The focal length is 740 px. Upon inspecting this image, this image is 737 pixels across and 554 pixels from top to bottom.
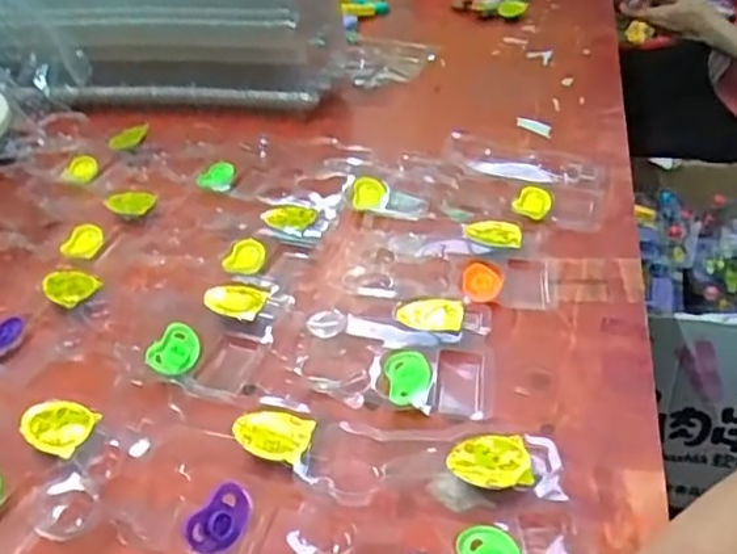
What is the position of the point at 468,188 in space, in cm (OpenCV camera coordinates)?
(10.2, -9.0, 75.2)

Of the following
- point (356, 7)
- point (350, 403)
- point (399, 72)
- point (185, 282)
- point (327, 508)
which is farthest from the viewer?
point (356, 7)

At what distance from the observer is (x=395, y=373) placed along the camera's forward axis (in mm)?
554

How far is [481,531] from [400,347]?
0.548 ft

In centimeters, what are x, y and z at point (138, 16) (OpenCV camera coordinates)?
(-28.0, -31.7, 90.3)

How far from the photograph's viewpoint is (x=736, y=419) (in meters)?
0.840

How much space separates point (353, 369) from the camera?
22.33 inches

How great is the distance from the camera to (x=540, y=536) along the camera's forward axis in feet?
1.468

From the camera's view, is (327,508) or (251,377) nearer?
(327,508)

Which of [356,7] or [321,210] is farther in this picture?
[356,7]

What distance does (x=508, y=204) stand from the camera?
745mm

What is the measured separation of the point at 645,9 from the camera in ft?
3.529

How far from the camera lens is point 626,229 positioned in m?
0.721

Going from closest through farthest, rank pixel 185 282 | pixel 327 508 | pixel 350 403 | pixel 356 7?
1. pixel 327 508
2. pixel 350 403
3. pixel 185 282
4. pixel 356 7

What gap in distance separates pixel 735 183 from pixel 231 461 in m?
0.831

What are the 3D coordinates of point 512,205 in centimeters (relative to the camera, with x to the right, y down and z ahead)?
(14.2, -7.1, 73.4)

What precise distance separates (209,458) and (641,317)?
1.182 feet

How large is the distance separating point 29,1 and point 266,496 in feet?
2.295

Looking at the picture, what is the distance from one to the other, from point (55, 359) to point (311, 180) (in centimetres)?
31.2

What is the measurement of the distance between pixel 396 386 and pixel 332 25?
1.894 ft

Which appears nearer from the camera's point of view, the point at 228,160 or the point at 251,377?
the point at 251,377

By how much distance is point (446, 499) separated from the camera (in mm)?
475

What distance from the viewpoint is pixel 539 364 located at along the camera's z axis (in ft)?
1.864
